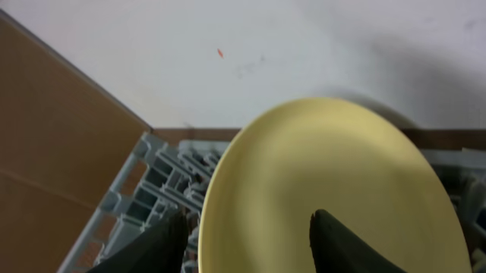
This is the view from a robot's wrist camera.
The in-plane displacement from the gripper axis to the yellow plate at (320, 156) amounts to 66mm to the right and 38mm down.
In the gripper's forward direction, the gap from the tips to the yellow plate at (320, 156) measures 116mm.
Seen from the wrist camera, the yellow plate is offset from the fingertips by 66mm to the right.
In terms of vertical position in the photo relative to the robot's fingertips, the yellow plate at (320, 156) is further up.
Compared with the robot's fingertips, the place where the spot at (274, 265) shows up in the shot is lower.
